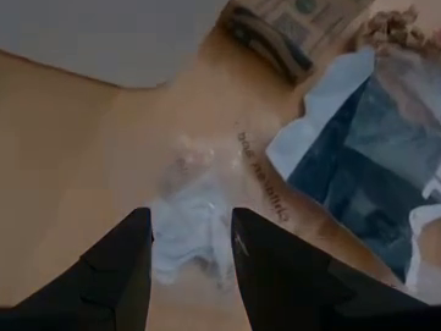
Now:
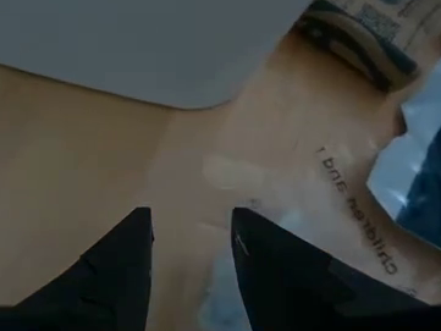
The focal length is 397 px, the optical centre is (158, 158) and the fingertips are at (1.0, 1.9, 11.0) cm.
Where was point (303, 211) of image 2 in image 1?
[221, 172]
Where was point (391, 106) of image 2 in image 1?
[296, 95]
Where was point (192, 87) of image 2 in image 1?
[134, 70]
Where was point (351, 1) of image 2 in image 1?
[272, 10]
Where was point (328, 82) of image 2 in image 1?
[247, 73]
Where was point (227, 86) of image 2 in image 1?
[162, 70]
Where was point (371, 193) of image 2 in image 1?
[269, 160]
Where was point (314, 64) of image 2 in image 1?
[237, 57]
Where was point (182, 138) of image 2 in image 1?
[125, 113]
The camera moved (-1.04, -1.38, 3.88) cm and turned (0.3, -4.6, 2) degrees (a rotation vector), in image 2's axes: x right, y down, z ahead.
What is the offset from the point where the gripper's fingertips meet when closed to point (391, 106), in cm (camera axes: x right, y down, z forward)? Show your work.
In image 1: (296, 95)
Lens distortion: small
Corrected for the turn = (296, 95) rotated by (-0.3, 4.6, -2) degrees = (330, 90)
Disparity in x = 330 - 391 = -61 px
Pixels from centre = 330 - 158 = 172 px
Depth = (focal length * move right - pixels from centre * move ahead) / disparity = (397 * (-1.04) - 172 * 3.88) / (-61) = (-412.88 - 667.36) / (-61) = -1080.24 / (-61) = 17.7 cm
Right of the camera = (x - centre x) * depth / focal length = (391 - 158) * 17.7 / 397 = 10.4 cm
Down from the camera = (y - centre y) * depth / focal length = (106 - 158) * 17.7 / 397 = -2.3 cm
From the fingertips = (right, down, depth) - fingertips = (10.4, -2.3, 17.7) - (1.0, 1.9, 11.0) = (9.4, -4.2, 6.7) cm
Between the fingers? no
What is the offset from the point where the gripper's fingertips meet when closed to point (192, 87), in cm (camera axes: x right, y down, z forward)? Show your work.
In image 1: (134, 70)
Lens distortion: small
Corrected for the turn = (134, 70) rotated by (-0.3, 4.6, -2) degrees = (163, 73)
Disparity in x = 163 - 192 = -29 px
Pixels from centre = 163 - 158 = 5 px
Depth = (focal length * move right - pixels from centre * move ahead) / disparity = (397 * (-1.04) - 5 * 3.88) / (-29) = (-412.88 - 19.4) / (-29) = -432.28 / (-29) = 14.9 cm
Right of the camera = (x - centre x) * depth / focal length = (192 - 158) * 14.9 / 397 = 1.3 cm
Down from the camera = (y - centre y) * depth / focal length = (87 - 158) * 14.9 / 397 = -2.7 cm
From the fingertips = (right, down, depth) - fingertips = (1.3, -2.7, 14.9) - (1.0, 1.9, 11.0) = (0.3, -4.6, 3.9) cm
Between the fingers? no
